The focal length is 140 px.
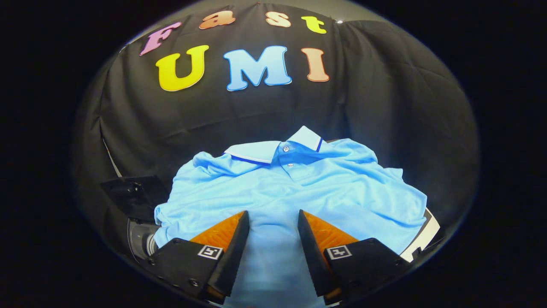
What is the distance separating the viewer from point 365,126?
75.3 cm

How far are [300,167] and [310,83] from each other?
0.750m

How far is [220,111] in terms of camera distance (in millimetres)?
647

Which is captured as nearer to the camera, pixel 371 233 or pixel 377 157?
pixel 371 233

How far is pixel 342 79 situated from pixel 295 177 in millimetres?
944

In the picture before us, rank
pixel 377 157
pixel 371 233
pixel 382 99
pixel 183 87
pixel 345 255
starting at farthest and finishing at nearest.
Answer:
1. pixel 377 157
2. pixel 382 99
3. pixel 183 87
4. pixel 371 233
5. pixel 345 255

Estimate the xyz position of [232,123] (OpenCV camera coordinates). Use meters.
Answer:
(-0.233, -0.223, 0.704)

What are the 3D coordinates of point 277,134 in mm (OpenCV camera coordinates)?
(8, -174, 817)

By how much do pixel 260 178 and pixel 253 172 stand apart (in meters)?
0.019

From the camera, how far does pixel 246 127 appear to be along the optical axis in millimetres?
737

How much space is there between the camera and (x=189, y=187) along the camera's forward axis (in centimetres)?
19.7

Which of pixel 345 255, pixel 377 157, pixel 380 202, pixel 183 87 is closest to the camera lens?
pixel 345 255

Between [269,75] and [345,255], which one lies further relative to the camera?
[269,75]

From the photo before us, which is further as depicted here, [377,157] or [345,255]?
[377,157]

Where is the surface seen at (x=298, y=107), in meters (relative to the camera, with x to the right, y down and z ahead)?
(0.134, -0.353, 0.768)

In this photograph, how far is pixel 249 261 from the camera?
0.093 m

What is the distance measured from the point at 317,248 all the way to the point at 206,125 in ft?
2.499

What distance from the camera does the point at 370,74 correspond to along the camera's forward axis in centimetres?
56.3

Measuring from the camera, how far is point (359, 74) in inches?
24.35

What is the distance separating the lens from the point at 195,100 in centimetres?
57.2

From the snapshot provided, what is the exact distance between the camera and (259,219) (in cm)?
13.6

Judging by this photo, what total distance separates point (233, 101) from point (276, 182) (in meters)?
0.640

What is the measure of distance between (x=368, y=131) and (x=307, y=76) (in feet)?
1.802
